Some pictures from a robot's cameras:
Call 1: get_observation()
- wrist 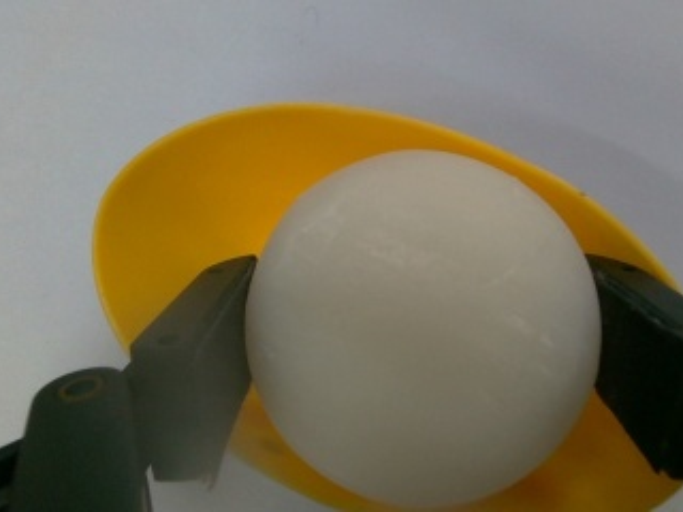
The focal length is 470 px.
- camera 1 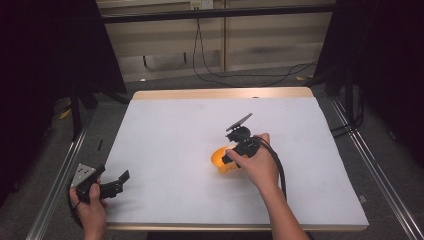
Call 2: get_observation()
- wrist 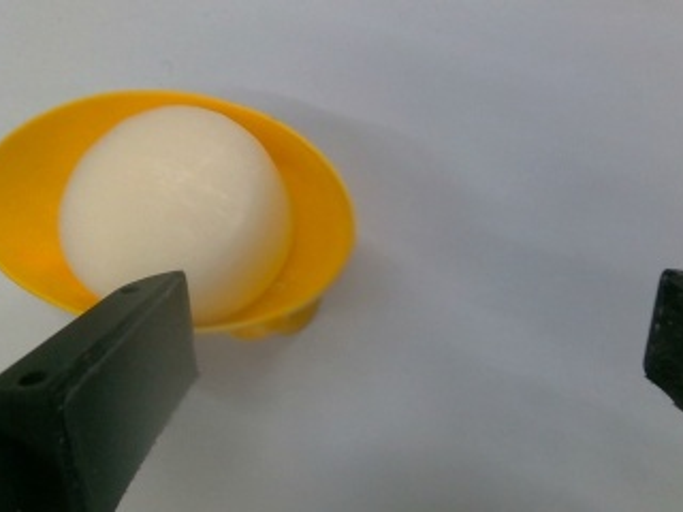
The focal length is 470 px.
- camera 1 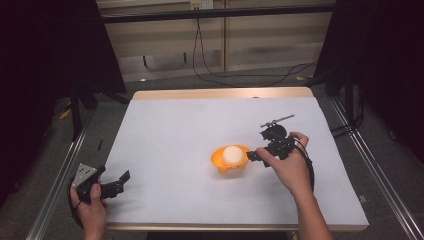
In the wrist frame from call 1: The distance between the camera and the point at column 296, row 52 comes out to 6.6 in.
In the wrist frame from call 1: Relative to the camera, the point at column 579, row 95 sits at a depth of 5.7 in.
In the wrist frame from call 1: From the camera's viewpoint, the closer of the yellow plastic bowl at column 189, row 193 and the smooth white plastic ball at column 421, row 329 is the smooth white plastic ball.
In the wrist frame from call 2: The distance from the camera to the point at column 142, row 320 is 3.0 in.
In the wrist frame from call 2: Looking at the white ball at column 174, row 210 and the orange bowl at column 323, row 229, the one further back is the orange bowl.
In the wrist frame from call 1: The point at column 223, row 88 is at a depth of 6.8 in.
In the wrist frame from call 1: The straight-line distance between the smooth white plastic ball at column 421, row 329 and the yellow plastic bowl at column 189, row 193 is 2.7 in.
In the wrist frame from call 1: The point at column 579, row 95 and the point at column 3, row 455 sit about 6.5 in from each other.
